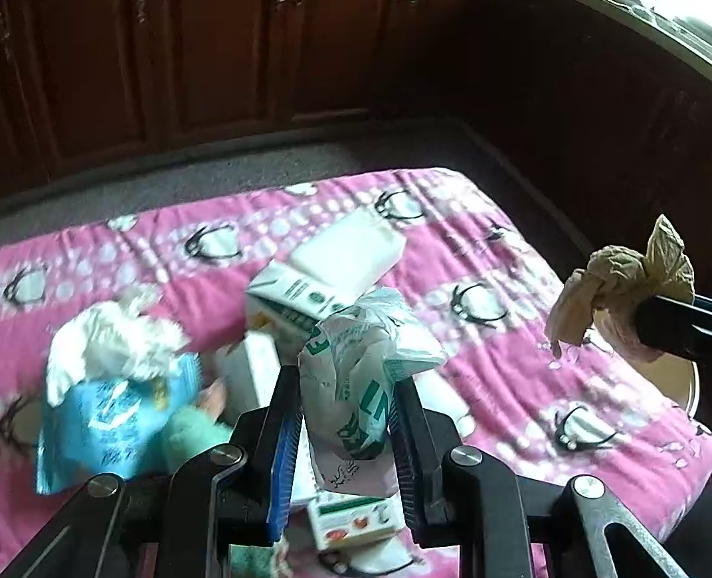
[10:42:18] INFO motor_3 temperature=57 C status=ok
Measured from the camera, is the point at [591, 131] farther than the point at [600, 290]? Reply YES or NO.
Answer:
YES
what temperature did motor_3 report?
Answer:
57 c
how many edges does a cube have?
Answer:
12 edges
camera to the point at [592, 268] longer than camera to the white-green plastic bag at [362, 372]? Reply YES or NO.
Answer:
YES
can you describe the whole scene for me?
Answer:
a black gripper is working over a pink patterned cloth scattered with small boxes, a blue packet and crumpled bits of packaging. on the right, another black gripper tip is holding something brown and crumpled near a round pale rim. dark brown wooden panels run along the back.
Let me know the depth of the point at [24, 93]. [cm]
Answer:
77.5 cm
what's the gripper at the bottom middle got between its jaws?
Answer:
a crumpled white bag with green print
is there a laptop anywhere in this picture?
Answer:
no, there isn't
